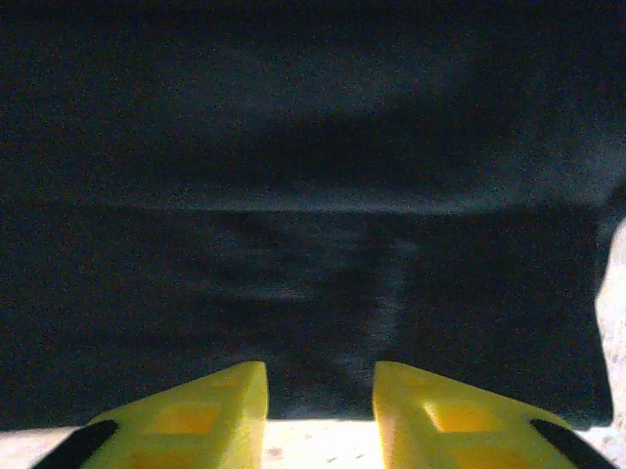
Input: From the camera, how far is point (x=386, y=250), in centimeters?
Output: 11.8 centimeters
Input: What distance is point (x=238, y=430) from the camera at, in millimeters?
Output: 68 millimeters
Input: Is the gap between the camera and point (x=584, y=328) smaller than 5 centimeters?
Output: No
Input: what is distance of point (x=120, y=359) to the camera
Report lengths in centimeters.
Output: 12.3 centimeters
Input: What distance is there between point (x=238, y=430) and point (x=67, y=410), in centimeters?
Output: 9.3 centimeters
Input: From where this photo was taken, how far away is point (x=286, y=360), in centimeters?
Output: 12.6 centimeters
